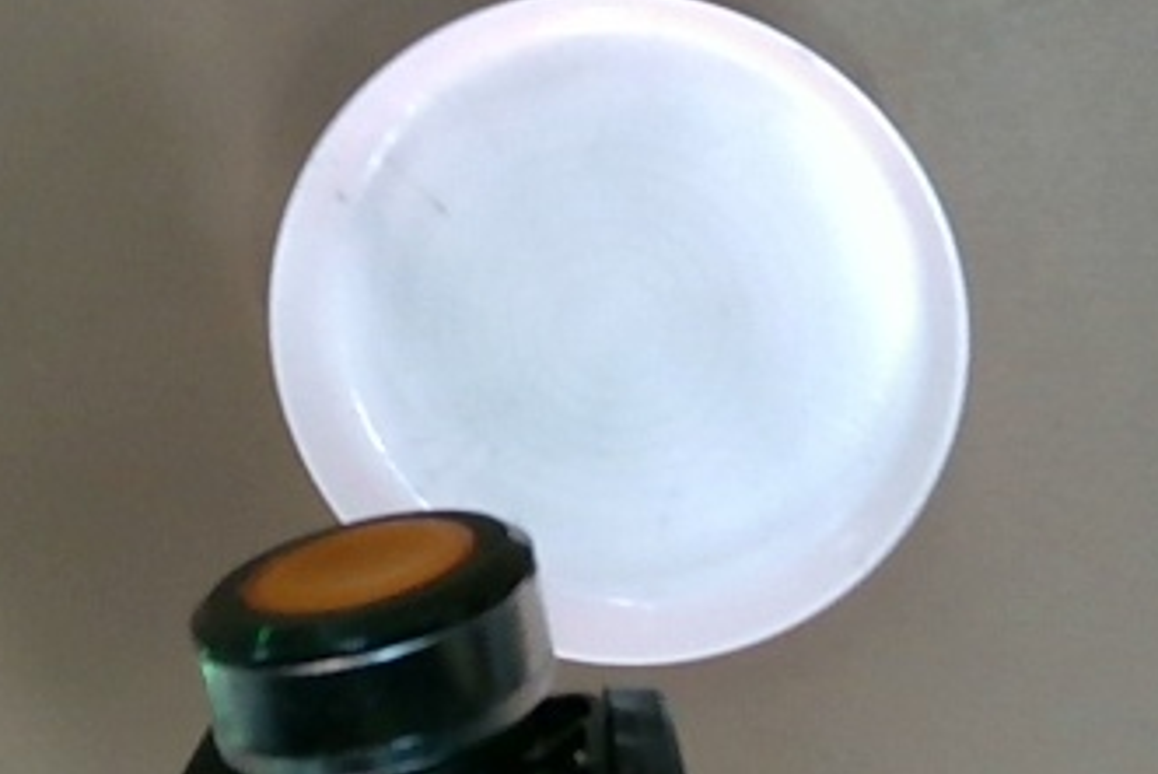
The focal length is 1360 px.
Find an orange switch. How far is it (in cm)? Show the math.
Position in the image: (369, 646)
Opposite edges: (206, 685), (545, 617)
Apparent size = √((545 - 206)² + (685 - 617)²) = 346 px
Physical size ≈ 3.4 cm
Depth = focal length · physical size / apparent size = 1360 · 3.4 / 346 = 13.4 cm
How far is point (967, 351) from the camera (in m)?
0.36
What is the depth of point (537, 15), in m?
0.35
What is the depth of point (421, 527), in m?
0.15
